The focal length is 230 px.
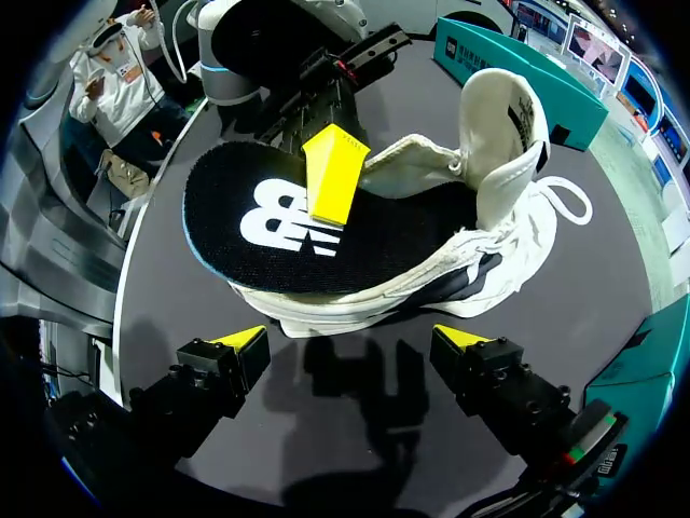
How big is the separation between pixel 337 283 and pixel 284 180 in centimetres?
4.6

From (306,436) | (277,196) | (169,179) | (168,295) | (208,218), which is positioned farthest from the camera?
(169,179)

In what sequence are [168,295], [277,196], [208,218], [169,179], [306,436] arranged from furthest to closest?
[169,179] → [168,295] → [306,436] → [277,196] → [208,218]

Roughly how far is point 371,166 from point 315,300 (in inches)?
3.08

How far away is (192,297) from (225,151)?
206 mm

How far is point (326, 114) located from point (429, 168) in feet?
0.221

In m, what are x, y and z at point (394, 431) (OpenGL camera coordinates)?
(0.036, -0.150, -0.140)

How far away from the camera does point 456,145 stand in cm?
26.9

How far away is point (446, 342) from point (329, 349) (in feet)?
0.369

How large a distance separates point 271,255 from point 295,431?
17.0 centimetres

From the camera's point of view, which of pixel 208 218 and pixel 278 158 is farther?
pixel 278 158

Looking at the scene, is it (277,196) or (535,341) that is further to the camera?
(535,341)

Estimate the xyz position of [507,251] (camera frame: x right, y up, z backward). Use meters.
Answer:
(0.114, -0.003, -0.138)

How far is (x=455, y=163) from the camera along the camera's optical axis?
11.8 centimetres

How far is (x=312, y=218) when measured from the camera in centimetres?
9.2

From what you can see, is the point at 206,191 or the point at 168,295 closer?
the point at 206,191

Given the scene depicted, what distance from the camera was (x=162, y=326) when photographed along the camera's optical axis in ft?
0.625

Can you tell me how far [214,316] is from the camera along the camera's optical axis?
0.634 ft

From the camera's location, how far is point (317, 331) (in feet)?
0.571

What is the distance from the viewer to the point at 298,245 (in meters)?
0.084

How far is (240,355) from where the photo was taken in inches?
3.14

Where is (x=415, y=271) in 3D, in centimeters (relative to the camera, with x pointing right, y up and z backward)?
(2.8, -1.0, -9.6)

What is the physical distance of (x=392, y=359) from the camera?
16.8 cm
